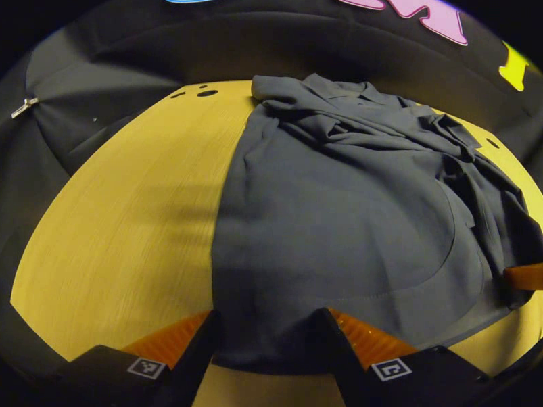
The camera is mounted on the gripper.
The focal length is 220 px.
Is pixel <266, 60> set back farther from the camera than pixel <149, 152>?
Answer: yes
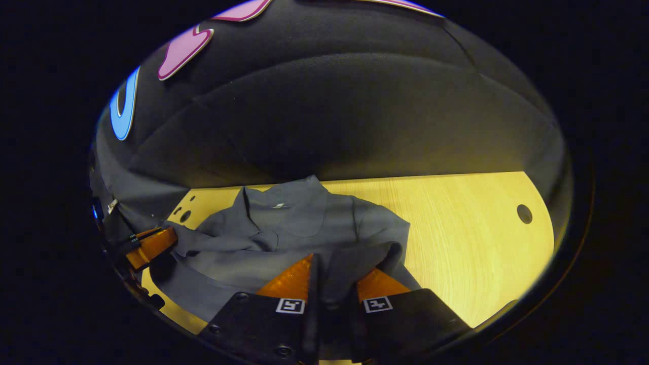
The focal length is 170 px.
Is pixel <254, 260> set back farther from the camera than the garment at <294, 223>?
Answer: no
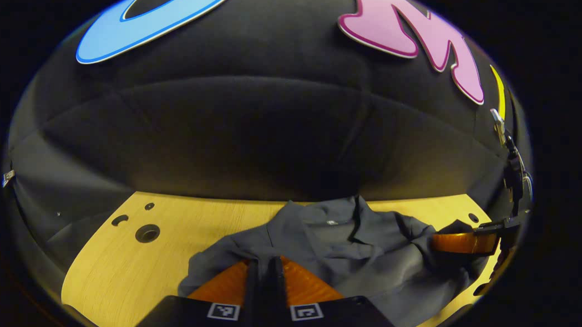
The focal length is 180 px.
Is pixel <267, 195> set back farther from the camera than the yellow wooden table at <133, 264>?
Answer: yes
